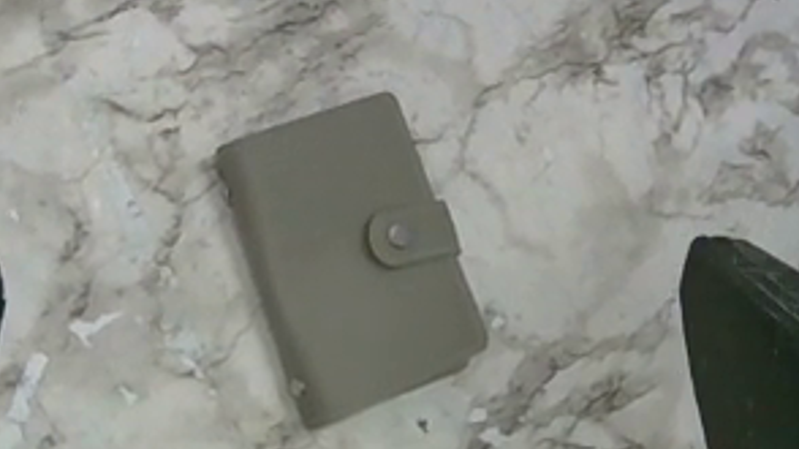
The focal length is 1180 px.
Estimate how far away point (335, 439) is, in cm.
42.2
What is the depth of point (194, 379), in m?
0.401
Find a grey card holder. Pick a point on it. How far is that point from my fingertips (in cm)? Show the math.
Where the fingertips would meet: at (339, 263), depth ≈ 14.9 cm
Grey card holder: at (341, 221), depth ≈ 42.7 cm
Ahead = object depth - fingertip depth = 42.7 - 14.9 = 27.8 cm
Right of the fingertips ≈ -1.3 cm
Down from the fingertips ≈ 2.0 cm
Straight-line distance = √(ahead² + right² + down²) = √(27.8² + (-1.3)² + 2.0²) = 27.9 cm
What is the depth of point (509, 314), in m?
0.474
